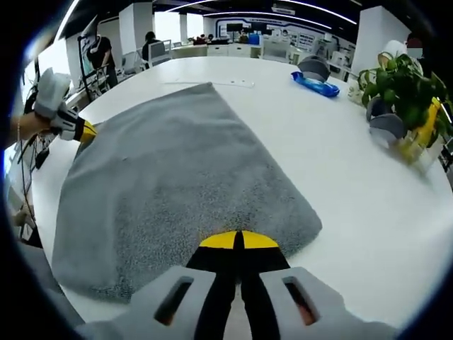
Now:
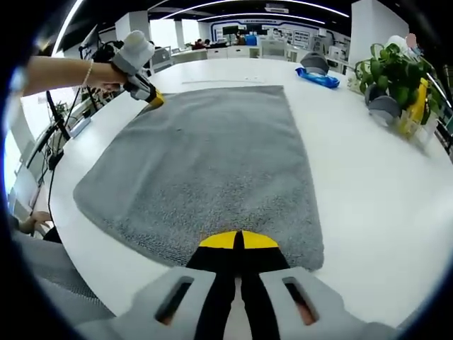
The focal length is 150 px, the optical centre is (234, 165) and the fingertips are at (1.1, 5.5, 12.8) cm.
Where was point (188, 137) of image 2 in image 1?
[138, 163]
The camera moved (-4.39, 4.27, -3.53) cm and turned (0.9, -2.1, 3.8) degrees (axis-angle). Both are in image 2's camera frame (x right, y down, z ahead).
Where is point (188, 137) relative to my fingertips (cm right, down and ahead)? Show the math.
Same point in image 1: (138, 163)
Lens distortion: too large to triangulate
Depth by eye ≈ 21.1 cm
Right of the camera ≈ -6.7 cm
Down from the camera ≈ -4.1 cm
From the fingertips = (right, down, depth) − fingertips = (-6.7, -4.1, 21.1) − (1.1, 5.5, 12.8) = (-7.8, -9.6, 8.3) cm
Would closing now pinch that exact spot? no
